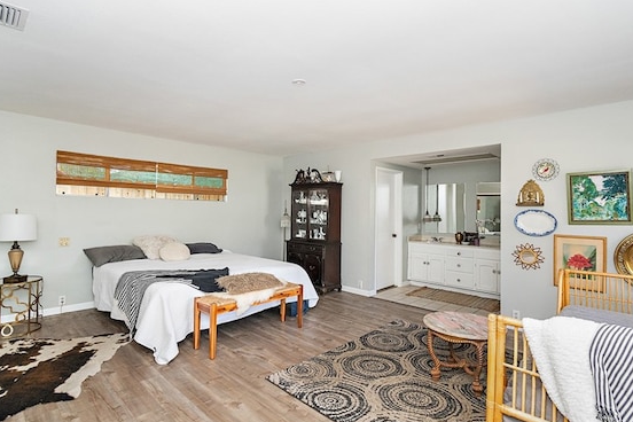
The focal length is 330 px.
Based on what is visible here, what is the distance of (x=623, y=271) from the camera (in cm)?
323

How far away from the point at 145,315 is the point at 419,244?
15.1ft

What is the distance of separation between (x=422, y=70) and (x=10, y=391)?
3.83 meters

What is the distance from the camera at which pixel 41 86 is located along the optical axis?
9.77 ft

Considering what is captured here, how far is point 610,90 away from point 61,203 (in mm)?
6044

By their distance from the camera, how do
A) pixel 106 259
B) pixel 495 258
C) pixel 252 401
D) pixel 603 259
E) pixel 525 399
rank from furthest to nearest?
pixel 495 258
pixel 106 259
pixel 603 259
pixel 252 401
pixel 525 399

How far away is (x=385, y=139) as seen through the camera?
5.08 meters

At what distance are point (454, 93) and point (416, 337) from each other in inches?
97.7

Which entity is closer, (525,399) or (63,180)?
(525,399)

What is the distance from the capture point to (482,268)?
5.31 metres

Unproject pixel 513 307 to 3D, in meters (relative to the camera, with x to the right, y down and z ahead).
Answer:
(2.29, 1.13, 3.89)

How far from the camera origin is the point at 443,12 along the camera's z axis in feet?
6.05

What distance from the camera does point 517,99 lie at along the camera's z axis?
3206mm

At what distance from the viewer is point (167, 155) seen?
5.16 m

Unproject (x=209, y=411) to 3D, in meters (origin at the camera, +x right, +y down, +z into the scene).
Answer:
(-0.71, 1.32, 2.19)

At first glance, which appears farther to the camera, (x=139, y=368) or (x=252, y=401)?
(x=139, y=368)

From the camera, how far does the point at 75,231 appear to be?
4.33 m

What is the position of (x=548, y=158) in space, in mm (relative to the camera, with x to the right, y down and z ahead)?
(2543, -568, 3676)

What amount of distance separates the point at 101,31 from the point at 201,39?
1.91 ft

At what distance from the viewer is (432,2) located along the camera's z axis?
5.80 feet

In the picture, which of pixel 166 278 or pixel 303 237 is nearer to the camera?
pixel 166 278

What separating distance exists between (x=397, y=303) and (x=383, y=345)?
1.72 metres

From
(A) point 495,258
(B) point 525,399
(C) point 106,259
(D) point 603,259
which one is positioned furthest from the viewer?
(A) point 495,258
